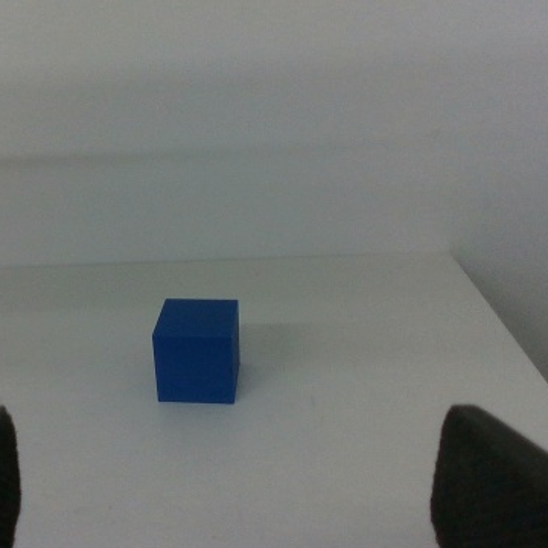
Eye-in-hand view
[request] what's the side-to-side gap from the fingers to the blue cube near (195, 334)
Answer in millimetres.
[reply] 5 mm left
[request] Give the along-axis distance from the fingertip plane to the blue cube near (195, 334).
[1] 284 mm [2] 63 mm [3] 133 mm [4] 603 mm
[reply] 1
